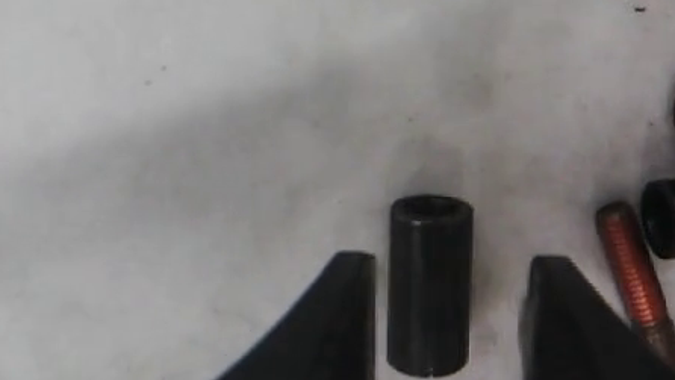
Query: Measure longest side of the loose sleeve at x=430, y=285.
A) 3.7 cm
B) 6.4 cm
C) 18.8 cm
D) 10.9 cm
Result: A
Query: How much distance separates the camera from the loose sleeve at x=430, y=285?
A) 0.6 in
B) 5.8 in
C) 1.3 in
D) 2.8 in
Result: B
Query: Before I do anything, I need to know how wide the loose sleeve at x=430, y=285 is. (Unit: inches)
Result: 0.7 in
